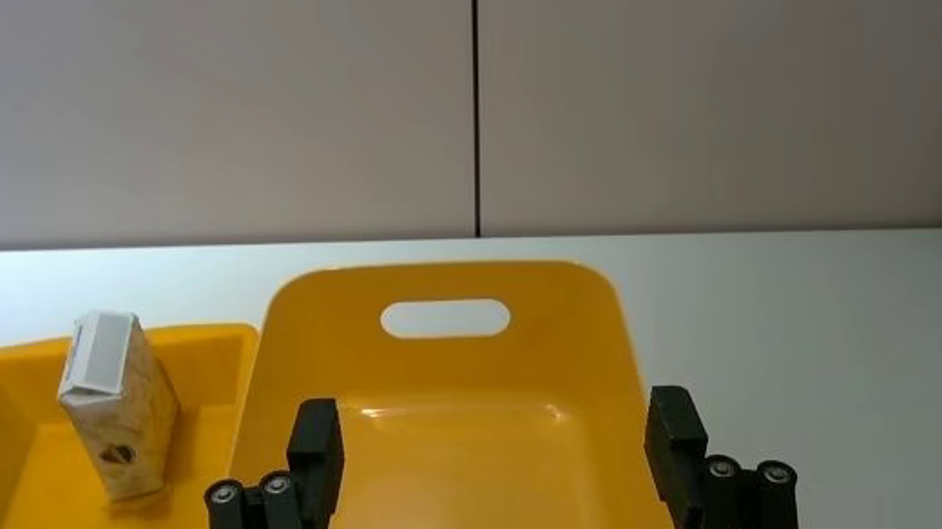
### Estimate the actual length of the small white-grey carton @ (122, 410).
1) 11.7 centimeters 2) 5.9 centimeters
1) 11.7 centimeters

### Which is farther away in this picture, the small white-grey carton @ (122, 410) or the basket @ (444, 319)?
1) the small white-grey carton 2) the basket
2) the basket

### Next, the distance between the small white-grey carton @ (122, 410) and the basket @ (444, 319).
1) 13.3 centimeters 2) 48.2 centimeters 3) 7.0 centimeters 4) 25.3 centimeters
4) 25.3 centimeters

